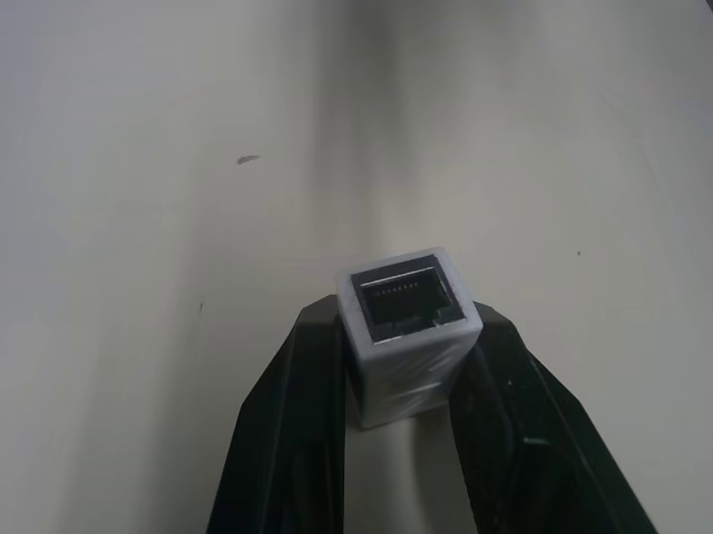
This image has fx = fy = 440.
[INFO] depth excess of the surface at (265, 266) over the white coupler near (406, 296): 3.6 centimeters
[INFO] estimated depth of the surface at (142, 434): 9.1 centimeters
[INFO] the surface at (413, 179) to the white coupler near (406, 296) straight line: 5.9 centimeters
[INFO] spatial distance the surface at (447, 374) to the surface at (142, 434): 6.4 centimeters
